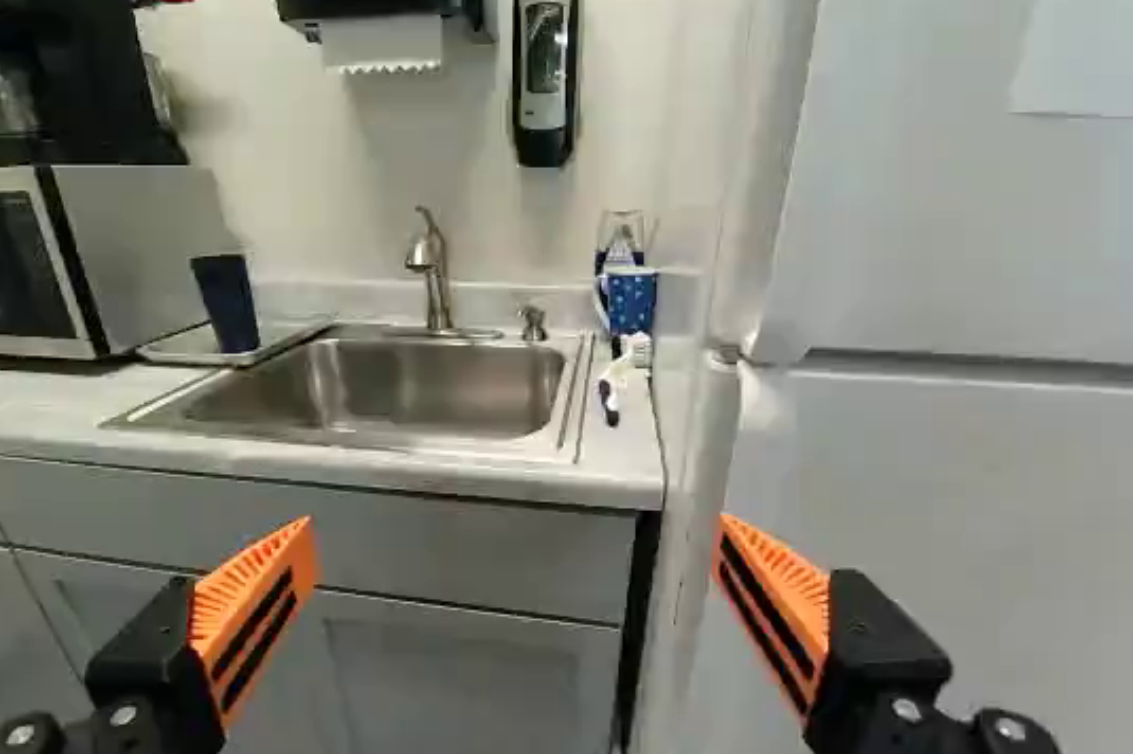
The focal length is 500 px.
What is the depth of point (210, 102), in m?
1.020
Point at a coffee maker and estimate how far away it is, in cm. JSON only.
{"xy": [32, 66], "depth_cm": 78.3}
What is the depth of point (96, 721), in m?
0.101
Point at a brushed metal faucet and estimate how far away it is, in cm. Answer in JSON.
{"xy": [428, 257], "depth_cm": 77.4}
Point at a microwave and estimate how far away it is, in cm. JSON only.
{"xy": [41, 259], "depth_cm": 74.8}
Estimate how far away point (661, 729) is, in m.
0.459
